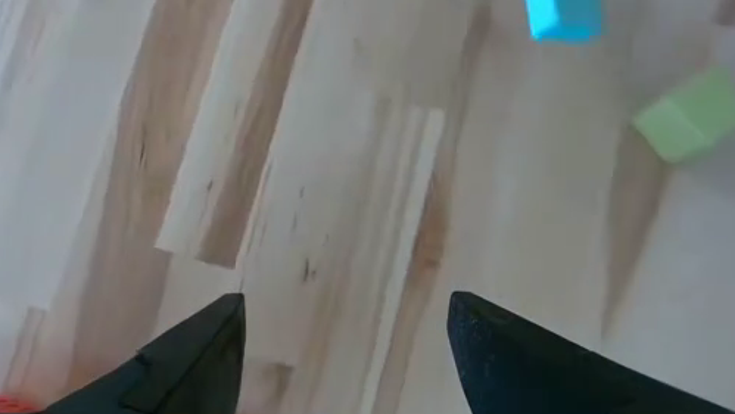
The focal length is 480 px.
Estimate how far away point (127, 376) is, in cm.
6.7
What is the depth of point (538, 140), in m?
0.261
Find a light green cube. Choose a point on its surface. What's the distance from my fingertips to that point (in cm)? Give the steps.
Where the fingertips would meet: pixel (354, 317), depth: about 11.0 cm
Light green cube: pixel (697, 112), depth: about 23.1 cm
Ahead = object depth - fingertip depth = 23.1 - 11.0 = 12.1 cm
Right of the fingertips: about 18.0 cm
Down from the fingertips: about -7.8 cm
Total distance = sqrt(ahead^2 + right^2 + down^2) = sqrt(12.1^2 + 18.0^2 + (-7.8)^2) = 23.0 cm
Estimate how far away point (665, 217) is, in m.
0.255
